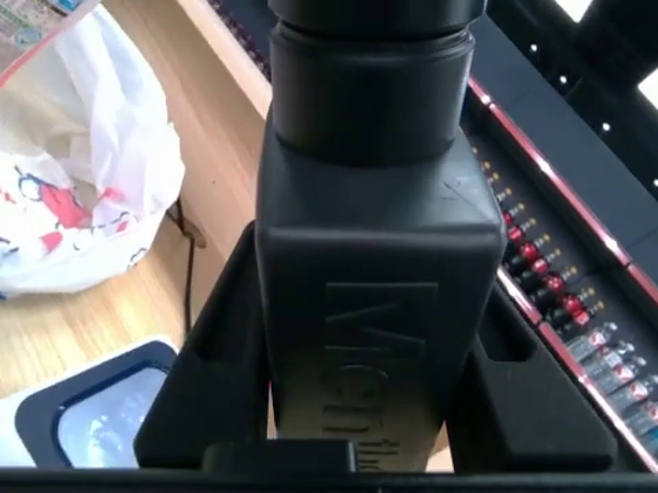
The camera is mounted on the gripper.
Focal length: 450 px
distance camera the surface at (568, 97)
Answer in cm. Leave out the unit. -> 237.2
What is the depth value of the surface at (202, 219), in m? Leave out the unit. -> 0.550
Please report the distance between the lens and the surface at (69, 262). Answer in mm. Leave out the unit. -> 251
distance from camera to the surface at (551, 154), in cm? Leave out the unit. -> 222.6
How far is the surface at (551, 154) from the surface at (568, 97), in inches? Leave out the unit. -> 15.4
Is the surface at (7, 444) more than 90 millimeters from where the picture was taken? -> yes
